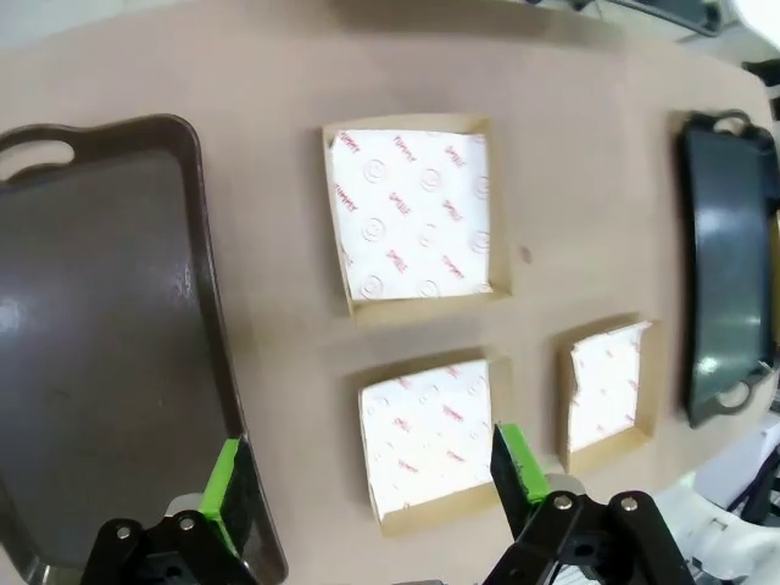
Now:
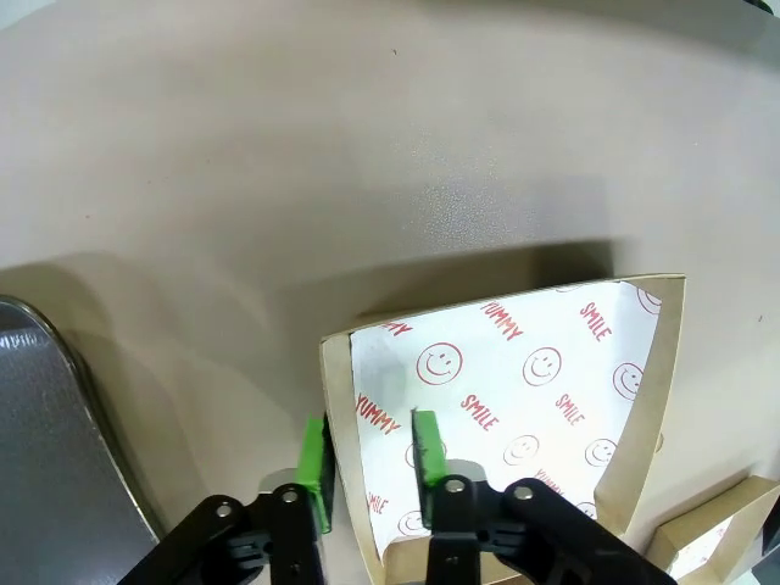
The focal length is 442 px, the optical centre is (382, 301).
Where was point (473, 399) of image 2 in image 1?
[395, 194]
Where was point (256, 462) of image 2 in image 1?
[276, 231]
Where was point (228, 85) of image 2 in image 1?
[279, 45]
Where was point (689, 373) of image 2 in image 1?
[533, 205]
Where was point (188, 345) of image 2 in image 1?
[248, 157]
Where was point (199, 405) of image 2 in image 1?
[249, 192]
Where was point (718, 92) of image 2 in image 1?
[518, 49]
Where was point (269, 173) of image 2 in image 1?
[296, 80]
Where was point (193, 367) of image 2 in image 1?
[249, 169]
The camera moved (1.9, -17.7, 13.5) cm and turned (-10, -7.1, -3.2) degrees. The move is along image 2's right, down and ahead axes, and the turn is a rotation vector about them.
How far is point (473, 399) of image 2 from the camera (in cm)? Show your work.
In image 1: (395, 194)
Lens distortion: small
With the camera's turn undone = (395, 194) rotated by (10, 7.1, 3.2) degrees = (462, 108)
Parallax in y = 108 - 399 = -291 px
Pixels from centre = 108 - 301 = -193 px
Depth = (focal length * move down - pixels from centre * move ahead) / parallax = (442 * (-17.7) - (-193) * 13.5) / (-291) = (-7823.4 - (-2605.5)) / (-291) = -5217.9 / (-291) = 17.9 cm
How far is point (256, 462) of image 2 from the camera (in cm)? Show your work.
In image 1: (276, 231)
Lens distortion: too large to triangulate
Depth by eye: about 17.4 cm
